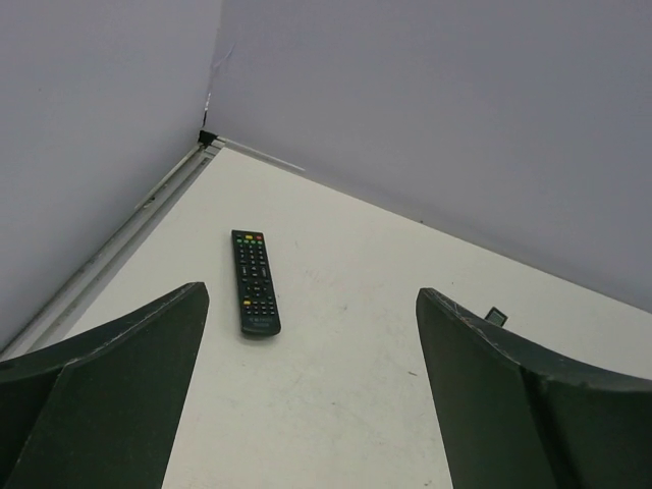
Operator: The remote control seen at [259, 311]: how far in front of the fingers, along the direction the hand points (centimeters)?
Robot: 16.5
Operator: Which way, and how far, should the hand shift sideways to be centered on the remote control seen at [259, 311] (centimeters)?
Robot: left: 7.5
